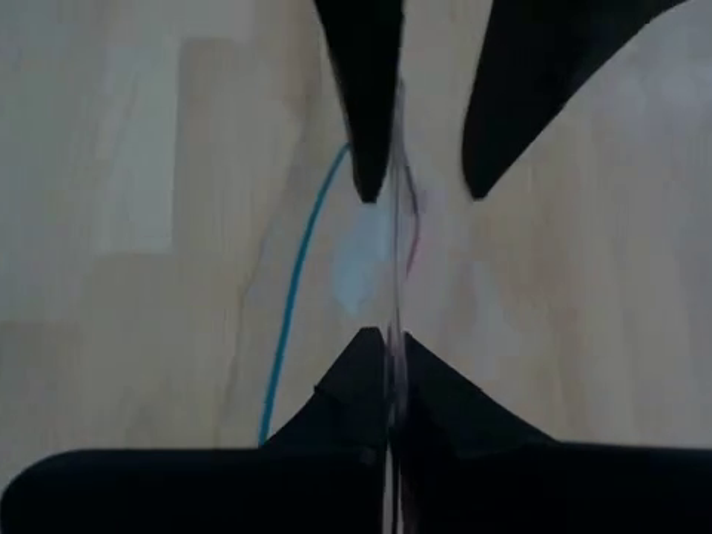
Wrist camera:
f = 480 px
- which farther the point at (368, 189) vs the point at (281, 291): The point at (281, 291).
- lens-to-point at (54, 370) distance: 23.7 cm.
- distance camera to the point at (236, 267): 26.2 cm.
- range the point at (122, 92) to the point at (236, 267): 12.5 cm.
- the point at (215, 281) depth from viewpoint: 25.9 cm.
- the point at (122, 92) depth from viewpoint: 27.4 cm.
